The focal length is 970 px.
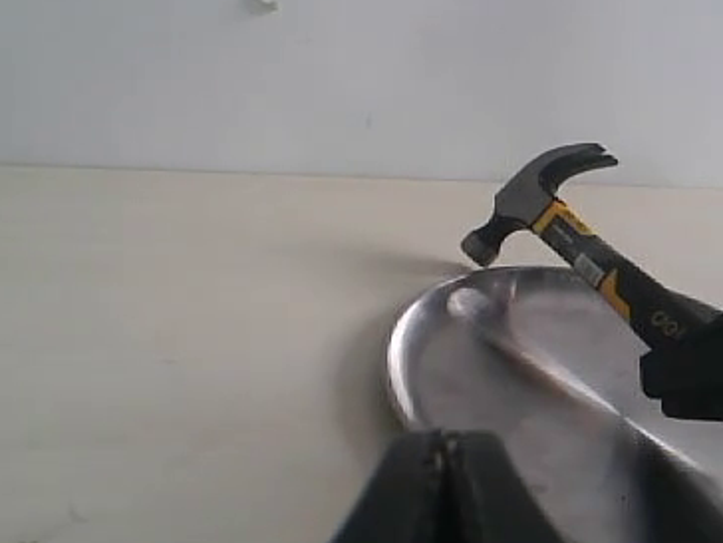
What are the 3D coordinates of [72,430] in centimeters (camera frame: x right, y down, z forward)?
(-12.5, 6.9, 44.3)

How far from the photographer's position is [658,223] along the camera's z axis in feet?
2.455

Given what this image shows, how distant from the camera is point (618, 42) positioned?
727mm

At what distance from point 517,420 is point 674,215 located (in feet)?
1.132

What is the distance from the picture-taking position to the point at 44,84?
0.641 m

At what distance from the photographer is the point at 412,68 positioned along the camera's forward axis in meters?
0.697

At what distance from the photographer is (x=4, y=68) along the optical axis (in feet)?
2.067

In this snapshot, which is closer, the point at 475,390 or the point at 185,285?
the point at 475,390

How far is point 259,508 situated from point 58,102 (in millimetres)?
349

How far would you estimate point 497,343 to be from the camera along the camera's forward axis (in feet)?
1.816

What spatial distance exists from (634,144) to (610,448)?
37.2 centimetres

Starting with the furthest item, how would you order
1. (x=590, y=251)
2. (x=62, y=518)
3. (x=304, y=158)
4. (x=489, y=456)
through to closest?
1. (x=304, y=158)
2. (x=590, y=251)
3. (x=62, y=518)
4. (x=489, y=456)

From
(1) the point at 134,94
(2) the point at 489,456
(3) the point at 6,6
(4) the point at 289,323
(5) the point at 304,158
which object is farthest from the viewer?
(5) the point at 304,158

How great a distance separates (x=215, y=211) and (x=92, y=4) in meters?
0.148

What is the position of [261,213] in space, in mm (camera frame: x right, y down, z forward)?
(-66, -39, 657)

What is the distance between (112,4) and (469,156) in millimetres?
281

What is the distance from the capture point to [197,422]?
459 millimetres

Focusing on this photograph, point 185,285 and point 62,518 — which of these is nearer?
point 62,518

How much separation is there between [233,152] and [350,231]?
112 mm

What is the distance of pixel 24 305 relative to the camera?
52.5 centimetres

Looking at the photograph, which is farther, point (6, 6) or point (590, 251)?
point (6, 6)

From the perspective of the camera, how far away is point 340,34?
0.670 m

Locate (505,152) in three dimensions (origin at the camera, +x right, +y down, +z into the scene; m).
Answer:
(0.113, -0.093, 0.756)
